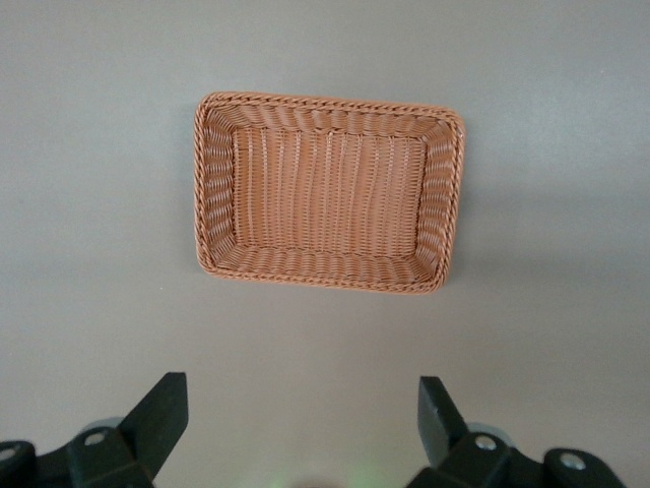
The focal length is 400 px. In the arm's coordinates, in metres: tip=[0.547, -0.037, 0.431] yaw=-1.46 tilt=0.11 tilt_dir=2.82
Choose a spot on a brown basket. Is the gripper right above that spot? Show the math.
Brown basket: at (325, 108)
Where the gripper would land: (334, 236)
Error right in the picture ≈ -0.006 m
Error up in the picture ≈ 0.174 m
Picture right, in the arm's axes = (cos(yaw), sin(yaw)) = (cos(-1.46), sin(-1.46)) = (0.111, -0.994)
Picture up, in the arm's axes = (-sin(yaw), cos(yaw)) = (0.994, 0.111)
Move = error right × picture right + error up × picture up = -0.006 × (0.111, -0.994) + 0.174 × (0.994, 0.111) = (0.172, 0.025) m
New position = tip + move = (0.547, -0.037) + (0.172, 0.025) = (0.719, -0.012) m
Length of the move = √(0.172² + 0.025²) = 0.174 m
Lined up (within 0.02 m)? 0.174 ≥ 0.02, so no
